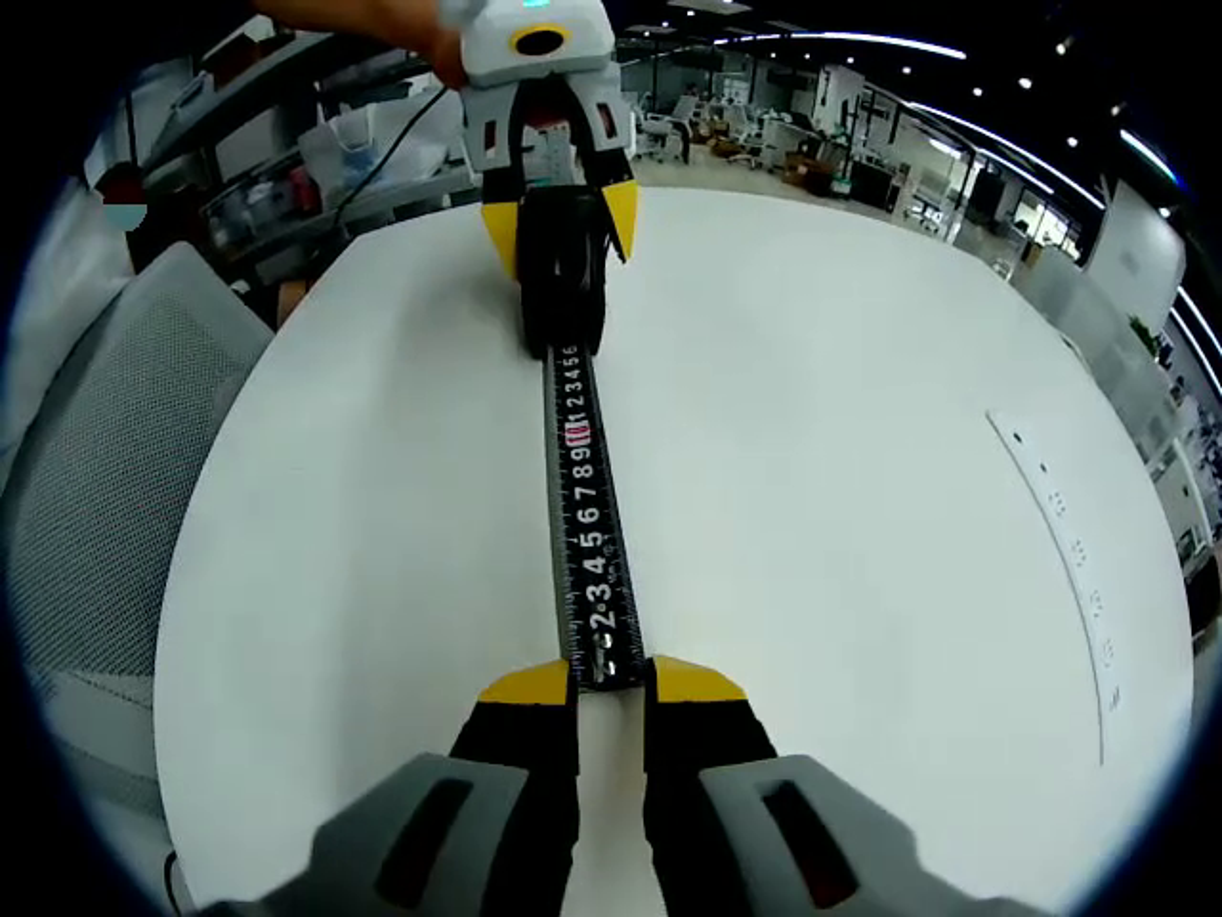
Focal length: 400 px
Input: Judging by the image, how wide do you think the black tape measure is in centimetres?
Output: 2.3 cm
